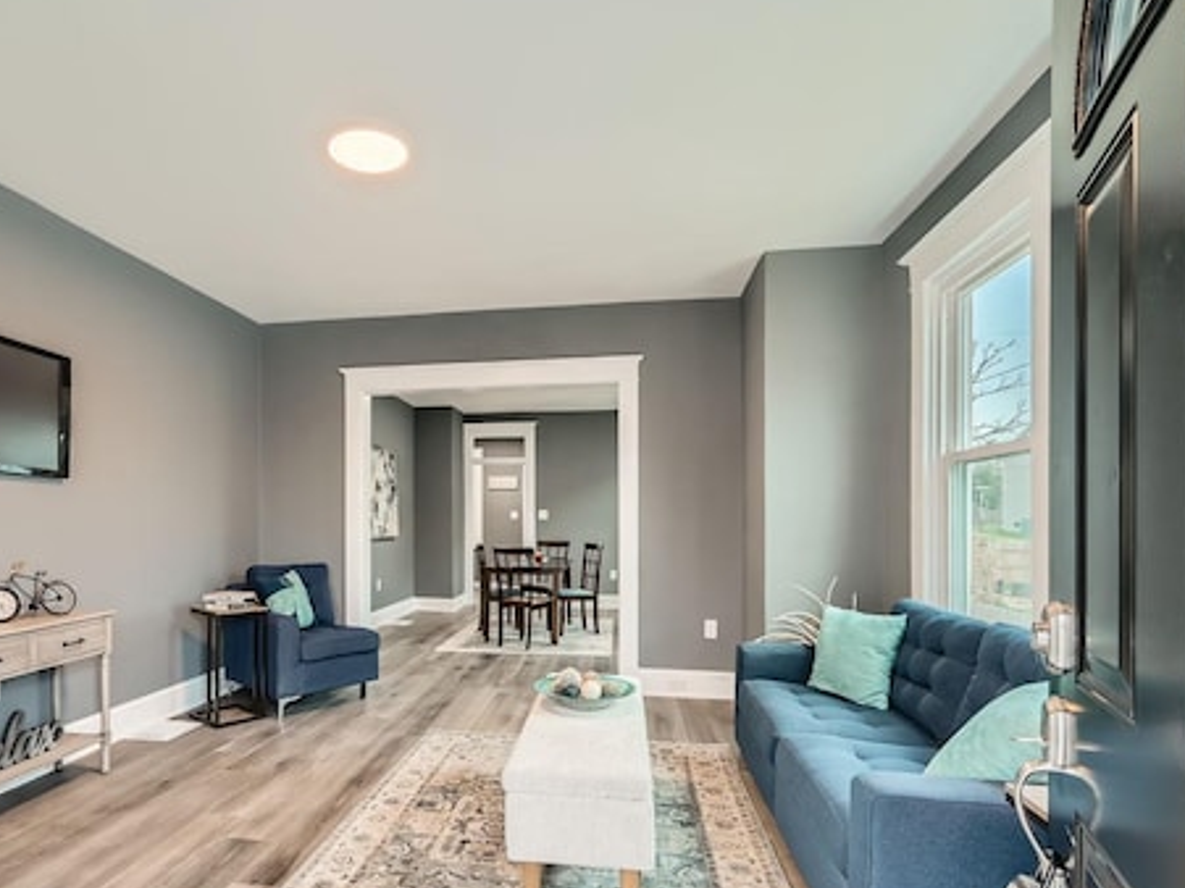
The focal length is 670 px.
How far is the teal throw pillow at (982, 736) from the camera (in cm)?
162.4
